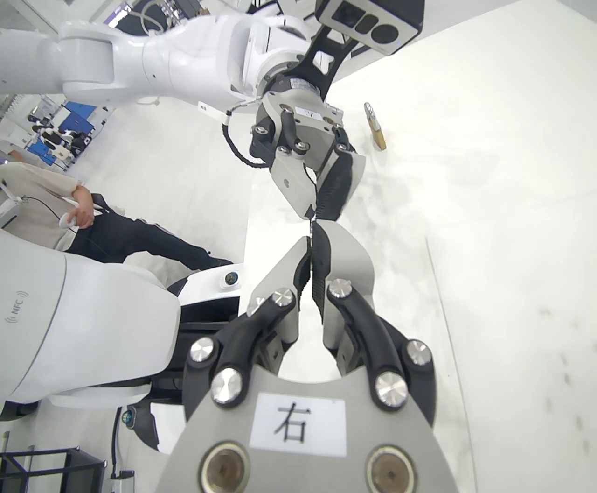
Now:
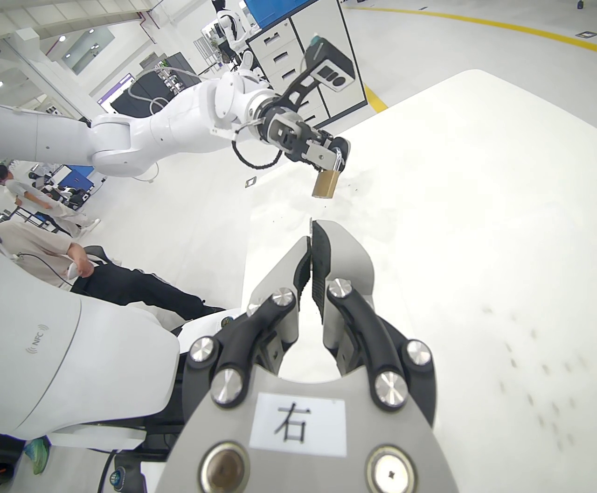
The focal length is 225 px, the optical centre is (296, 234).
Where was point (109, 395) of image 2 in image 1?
[105, 359]
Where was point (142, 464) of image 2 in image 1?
[152, 405]
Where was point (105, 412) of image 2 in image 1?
[102, 375]
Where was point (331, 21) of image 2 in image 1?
out of view
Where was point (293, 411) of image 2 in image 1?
on the gripper
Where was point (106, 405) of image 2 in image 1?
[103, 369]
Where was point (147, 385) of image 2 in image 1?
[146, 347]
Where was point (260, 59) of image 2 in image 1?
out of view
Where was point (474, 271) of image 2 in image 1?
[536, 259]
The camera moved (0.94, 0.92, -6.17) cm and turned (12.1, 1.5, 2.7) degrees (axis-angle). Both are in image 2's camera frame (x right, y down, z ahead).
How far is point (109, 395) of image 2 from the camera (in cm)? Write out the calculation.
Match in image 1: (105, 359)
Lens distortion: too large to triangulate
Estimated depth ~ 31.2 cm
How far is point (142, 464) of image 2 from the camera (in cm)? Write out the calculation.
Match in image 1: (152, 405)
Lens distortion: too large to triangulate
Estimated depth ~ 57.6 cm
